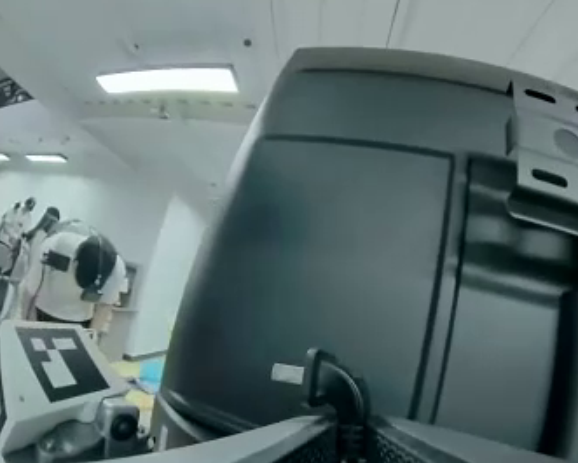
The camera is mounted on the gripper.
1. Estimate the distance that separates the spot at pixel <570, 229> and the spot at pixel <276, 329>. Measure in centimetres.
26.7 cm
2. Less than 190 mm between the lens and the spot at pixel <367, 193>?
no
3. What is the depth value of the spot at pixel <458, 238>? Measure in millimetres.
215 mm
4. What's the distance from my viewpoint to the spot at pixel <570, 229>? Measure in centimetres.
12.7 cm
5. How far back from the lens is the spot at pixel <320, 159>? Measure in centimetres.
30.6 cm
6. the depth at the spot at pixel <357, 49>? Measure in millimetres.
422 mm
